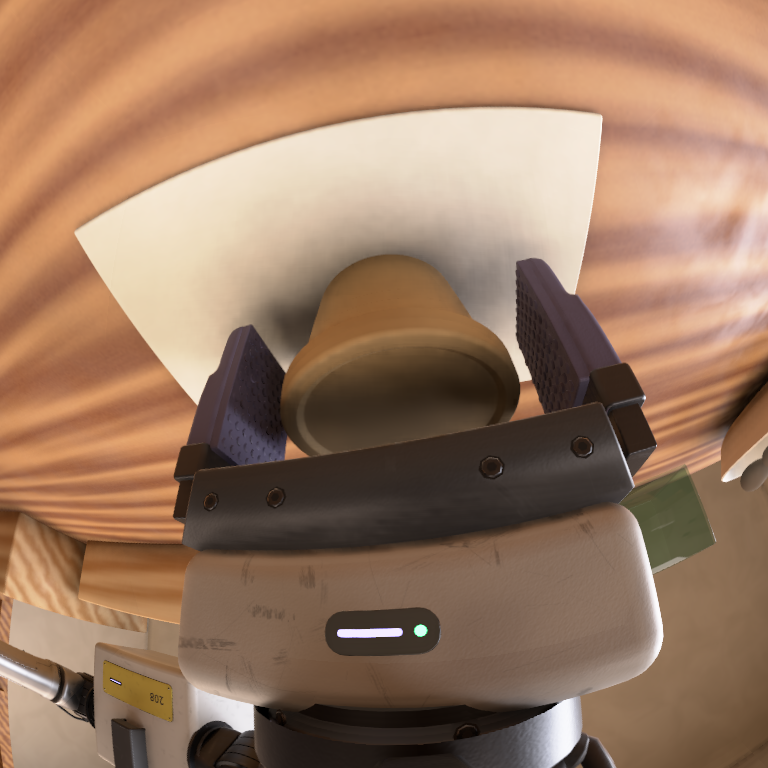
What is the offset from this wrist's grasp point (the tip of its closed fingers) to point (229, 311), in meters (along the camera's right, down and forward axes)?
(-0.066, -0.009, 0.005)

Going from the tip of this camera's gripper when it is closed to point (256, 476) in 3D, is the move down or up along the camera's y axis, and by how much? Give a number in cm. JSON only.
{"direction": "down", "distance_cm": 4.1}

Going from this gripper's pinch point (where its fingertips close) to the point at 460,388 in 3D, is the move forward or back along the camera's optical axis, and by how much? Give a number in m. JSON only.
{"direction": "back", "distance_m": 0.030}

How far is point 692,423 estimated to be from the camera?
10.88 inches

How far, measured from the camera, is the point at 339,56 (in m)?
0.070

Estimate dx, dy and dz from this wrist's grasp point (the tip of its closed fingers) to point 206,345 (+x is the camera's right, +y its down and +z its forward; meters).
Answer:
(-0.083, 0.003, 0.018)

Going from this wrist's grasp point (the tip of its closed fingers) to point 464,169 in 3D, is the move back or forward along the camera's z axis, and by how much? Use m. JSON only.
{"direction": "back", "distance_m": 0.031}

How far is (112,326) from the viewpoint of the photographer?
13.4 centimetres

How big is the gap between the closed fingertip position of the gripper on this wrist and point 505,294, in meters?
0.053

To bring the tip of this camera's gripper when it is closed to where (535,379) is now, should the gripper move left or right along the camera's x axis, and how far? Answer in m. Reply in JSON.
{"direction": "right", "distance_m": 0.051}

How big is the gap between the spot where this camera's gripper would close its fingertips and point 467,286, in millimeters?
37

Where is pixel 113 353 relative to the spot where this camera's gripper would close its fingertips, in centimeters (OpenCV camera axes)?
(-14.2, 0.5, 1.7)

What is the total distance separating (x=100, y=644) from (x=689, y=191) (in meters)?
0.965

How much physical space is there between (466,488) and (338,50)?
117 mm

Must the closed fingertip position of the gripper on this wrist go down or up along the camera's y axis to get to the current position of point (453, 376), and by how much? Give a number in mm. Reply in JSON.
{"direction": "down", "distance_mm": 18}

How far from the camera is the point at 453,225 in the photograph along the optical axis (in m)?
0.115

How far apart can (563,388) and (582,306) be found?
24mm

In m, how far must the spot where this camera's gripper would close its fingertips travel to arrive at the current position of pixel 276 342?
0.054

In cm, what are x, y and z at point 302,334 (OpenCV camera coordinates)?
(-3.5, -2.1, 14.9)

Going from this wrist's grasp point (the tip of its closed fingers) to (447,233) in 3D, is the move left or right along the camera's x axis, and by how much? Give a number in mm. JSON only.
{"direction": "right", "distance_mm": 20}
